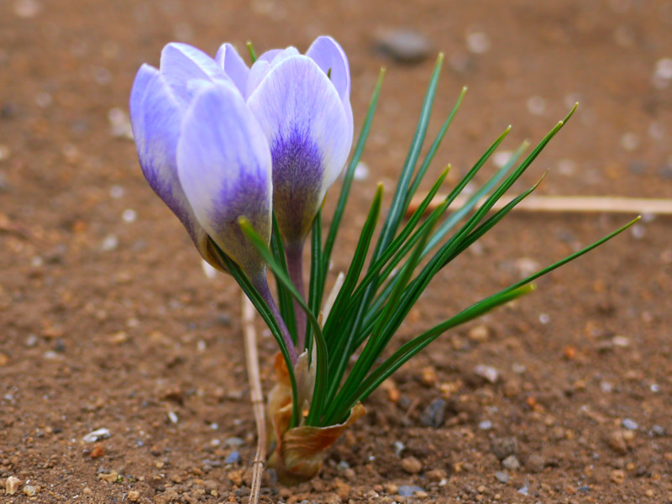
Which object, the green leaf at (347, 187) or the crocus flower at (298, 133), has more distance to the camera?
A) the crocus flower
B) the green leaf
B) the green leaf
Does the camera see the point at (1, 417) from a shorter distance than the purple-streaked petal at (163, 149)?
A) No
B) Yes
A) No
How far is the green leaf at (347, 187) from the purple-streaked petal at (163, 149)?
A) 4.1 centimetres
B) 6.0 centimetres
B) 6.0 centimetres
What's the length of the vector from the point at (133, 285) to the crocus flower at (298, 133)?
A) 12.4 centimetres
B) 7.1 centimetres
A) 12.4 centimetres
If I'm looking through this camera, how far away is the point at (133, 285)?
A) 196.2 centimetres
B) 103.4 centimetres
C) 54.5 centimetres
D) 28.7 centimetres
D) 28.7 centimetres
